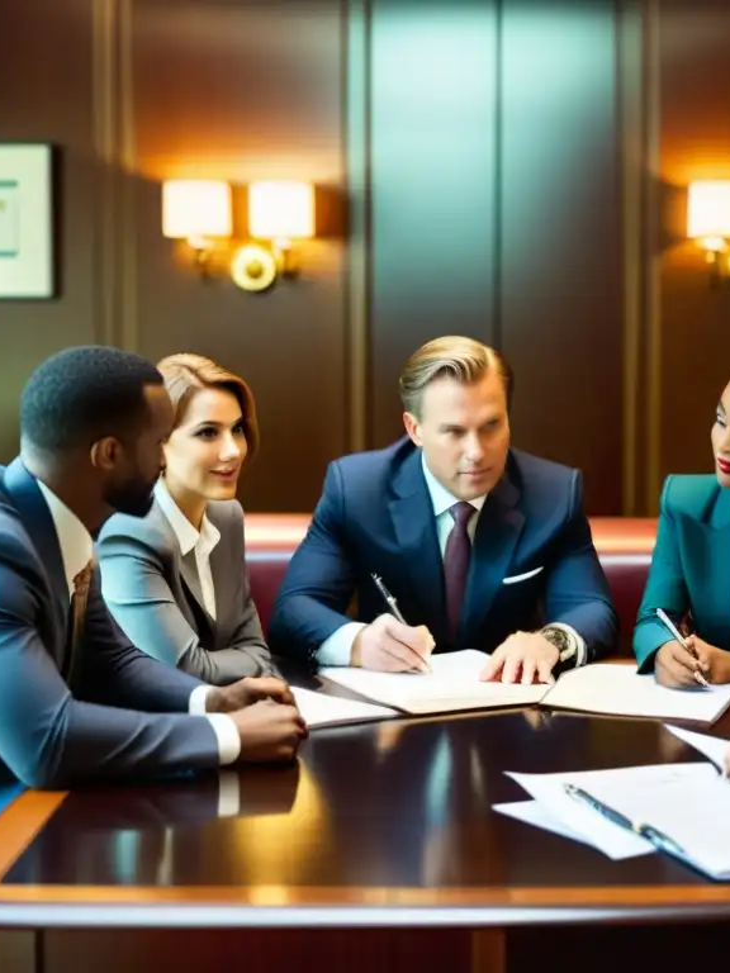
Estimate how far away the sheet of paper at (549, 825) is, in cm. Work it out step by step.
Opposite edges: (492, 808), (595, 845)
Physical size ≈ 13.5 cm
Size in pixels = √((595 − 492)² + (845 − 808)²) = 109 px
Focal length ≈ 1470 px
Distance = focal length × physical size / size in pixels = 1470 × 13.5 / 109 = 182.1 cm
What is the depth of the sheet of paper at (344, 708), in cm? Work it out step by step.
Opposite edges: (290, 689), (396, 714)
Physical size ≈ 18.1 cm
Size in pixels = √((396 − 290)² + (714 − 689)²) = 109 px
Distance = focal length × physical size / size in pixels = 1470 × 18.1 / 109 = 244.1 cm
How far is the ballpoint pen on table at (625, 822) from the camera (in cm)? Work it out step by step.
Opposite edges: (568, 784), (682, 855)
Physical size ≈ 16.1 cm
Size in pixels = √((682 − 568)² + (855 − 784)²) = 134 px
Distance = focal length × physical size / size in pixels = 1470 × 16.1 / 134 = 176.6 cm
